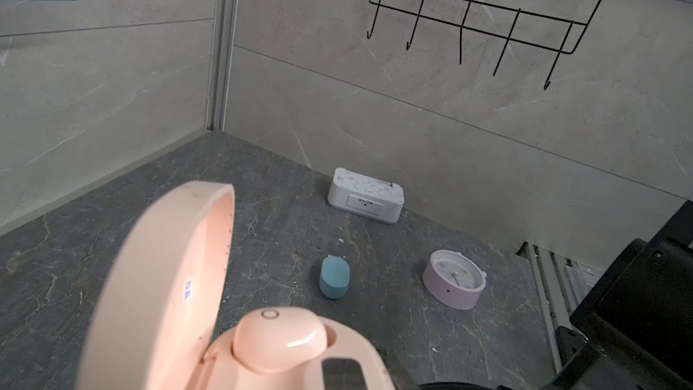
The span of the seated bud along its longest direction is 2.1 cm.
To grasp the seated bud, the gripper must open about 1.4 cm.
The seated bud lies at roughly 7.8 cm from the camera.
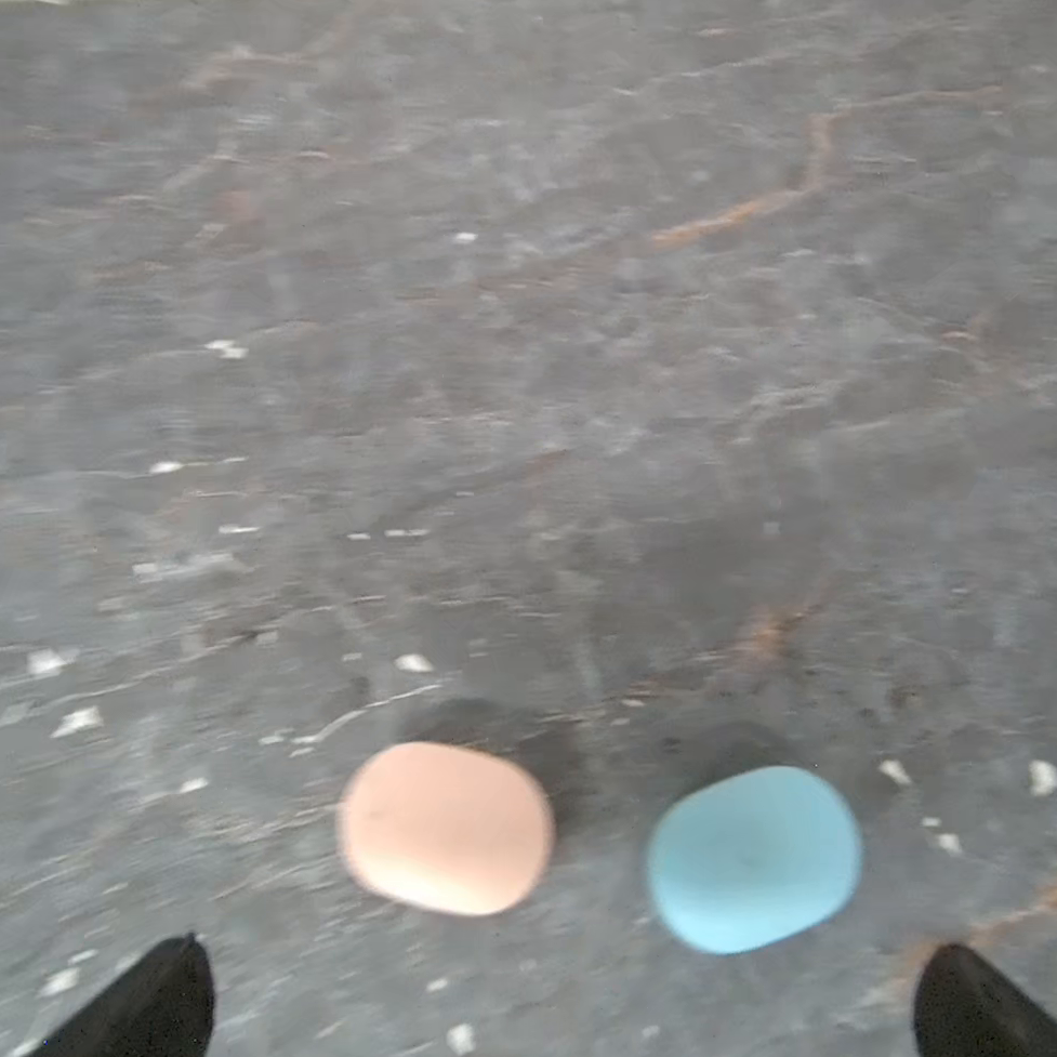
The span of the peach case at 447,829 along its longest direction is 6.3 cm.
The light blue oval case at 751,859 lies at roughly 20.5 cm from the camera.
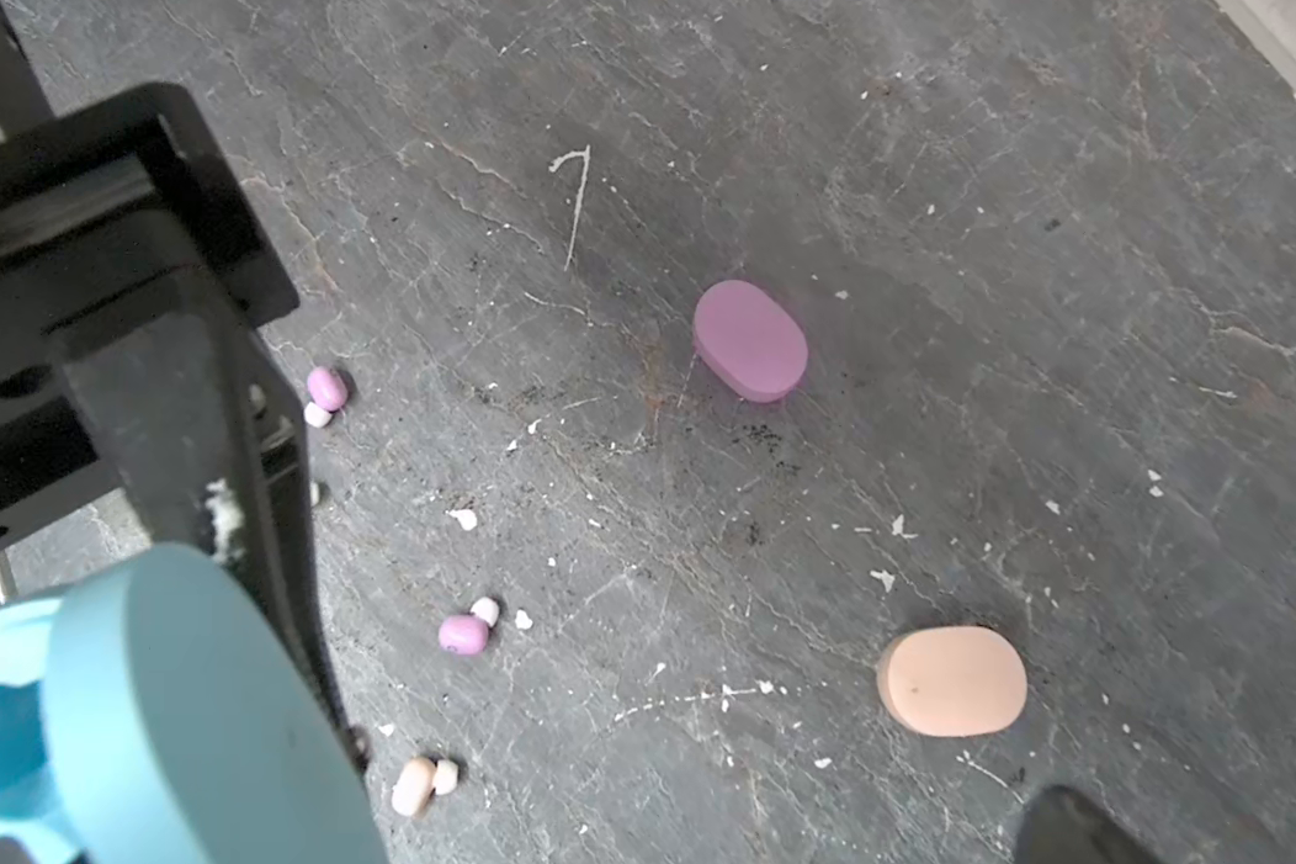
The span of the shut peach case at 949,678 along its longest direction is 6.4 cm.
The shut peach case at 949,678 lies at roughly 34.9 cm from the camera.
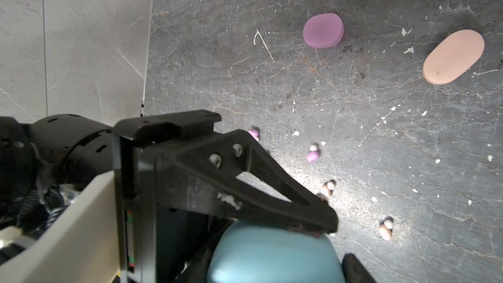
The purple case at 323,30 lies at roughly 30.5 cm from the camera.
